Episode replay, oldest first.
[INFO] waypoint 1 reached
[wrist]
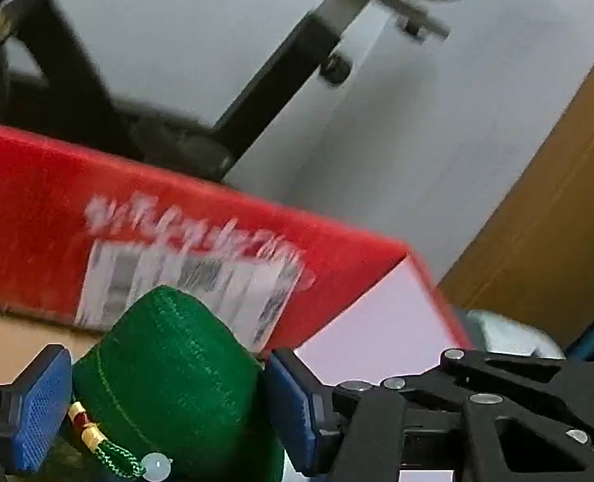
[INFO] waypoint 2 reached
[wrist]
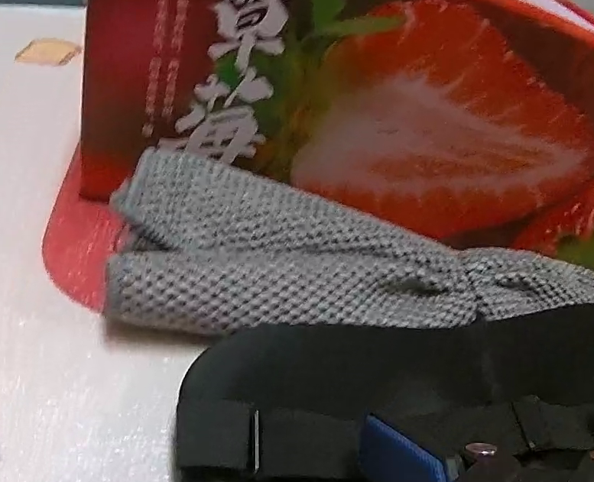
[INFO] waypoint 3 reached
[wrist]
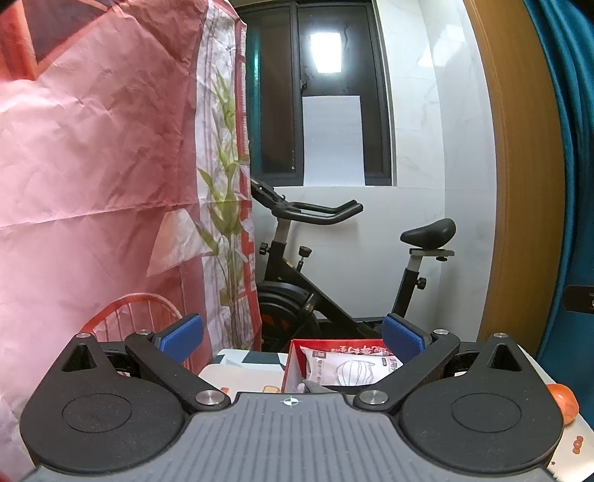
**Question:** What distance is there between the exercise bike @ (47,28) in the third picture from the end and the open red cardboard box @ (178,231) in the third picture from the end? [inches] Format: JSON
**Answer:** {"value_in": 22.4}

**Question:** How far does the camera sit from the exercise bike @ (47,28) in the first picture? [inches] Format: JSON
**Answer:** {"value_in": 28.6}

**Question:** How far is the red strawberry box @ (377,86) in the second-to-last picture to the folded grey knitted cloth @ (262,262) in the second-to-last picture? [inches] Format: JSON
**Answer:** {"value_in": 3.4}

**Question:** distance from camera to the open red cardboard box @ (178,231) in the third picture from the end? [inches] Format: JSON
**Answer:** {"value_in": 12.5}

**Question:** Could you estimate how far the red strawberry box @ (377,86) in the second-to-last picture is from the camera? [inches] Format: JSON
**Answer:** {"value_in": 8.6}

